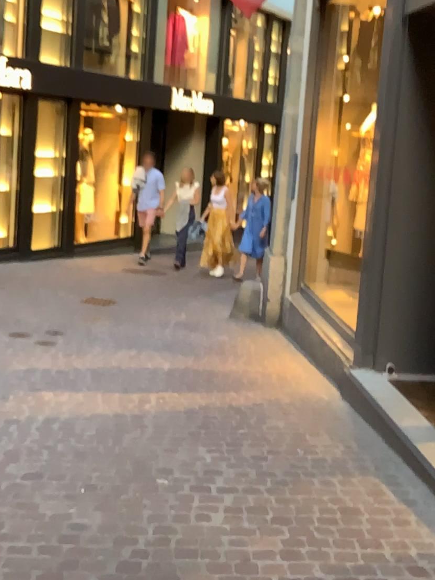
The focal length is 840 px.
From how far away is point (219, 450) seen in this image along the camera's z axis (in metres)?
4.24

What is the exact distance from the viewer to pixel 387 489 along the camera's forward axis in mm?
3808

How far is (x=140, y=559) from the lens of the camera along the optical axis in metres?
2.99

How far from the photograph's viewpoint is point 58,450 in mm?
4127

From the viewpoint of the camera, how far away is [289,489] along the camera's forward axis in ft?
12.3

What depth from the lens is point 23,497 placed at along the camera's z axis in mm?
3516

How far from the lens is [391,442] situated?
4.45 metres
